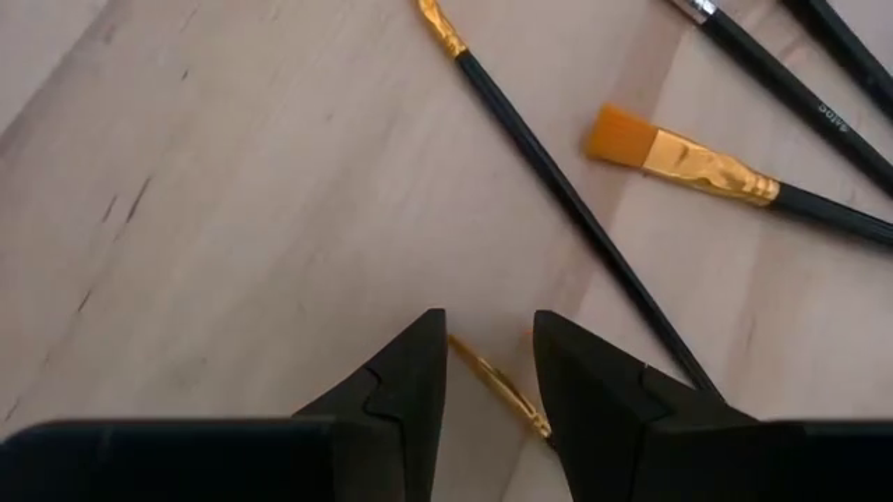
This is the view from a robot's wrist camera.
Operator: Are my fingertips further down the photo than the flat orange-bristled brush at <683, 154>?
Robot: Yes.
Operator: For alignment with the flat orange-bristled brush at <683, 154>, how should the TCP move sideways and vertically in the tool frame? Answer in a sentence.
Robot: You point straight at the flat orange-bristled brush at <683, 154> after moving 5.5 cm to the right and 3.9 cm up.
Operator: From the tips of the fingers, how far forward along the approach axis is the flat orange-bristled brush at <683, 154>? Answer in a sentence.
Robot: The along-axis distance from the fingertips to the flat orange-bristled brush at <683, 154> works out to 3.2 cm.
